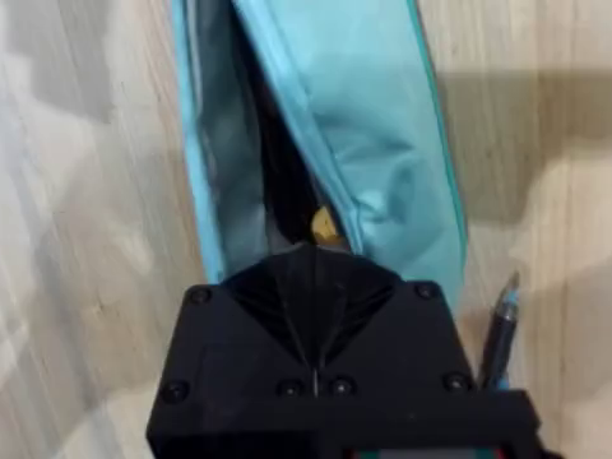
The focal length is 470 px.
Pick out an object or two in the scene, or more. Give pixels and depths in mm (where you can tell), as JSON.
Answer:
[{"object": "table", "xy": [611, 230], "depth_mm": 218}, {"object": "black pen", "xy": [497, 334], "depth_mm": 238}, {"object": "bag", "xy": [342, 140]}]

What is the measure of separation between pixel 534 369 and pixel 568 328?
1.12 inches

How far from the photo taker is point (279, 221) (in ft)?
0.743

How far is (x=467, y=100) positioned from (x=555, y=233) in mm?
78

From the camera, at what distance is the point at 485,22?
0.680 ft

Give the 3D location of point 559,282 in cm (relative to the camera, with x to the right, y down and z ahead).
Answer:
(12.5, 2.6, 23.0)

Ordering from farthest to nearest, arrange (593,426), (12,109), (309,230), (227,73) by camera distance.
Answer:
(12,109)
(593,426)
(309,230)
(227,73)

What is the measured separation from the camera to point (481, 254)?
0.236 metres

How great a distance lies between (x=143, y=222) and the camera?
282 mm

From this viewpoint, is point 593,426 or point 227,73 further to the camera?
point 593,426

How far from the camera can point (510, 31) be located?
0.206 metres

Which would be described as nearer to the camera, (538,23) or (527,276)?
(538,23)

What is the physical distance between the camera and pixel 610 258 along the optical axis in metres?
0.221

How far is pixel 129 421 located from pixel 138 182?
17.4cm

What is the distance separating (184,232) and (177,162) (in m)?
0.042

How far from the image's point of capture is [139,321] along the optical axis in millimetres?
304

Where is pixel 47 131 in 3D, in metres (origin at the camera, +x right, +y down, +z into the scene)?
(-0.155, -0.059, 0.280)

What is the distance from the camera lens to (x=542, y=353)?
24.2 centimetres
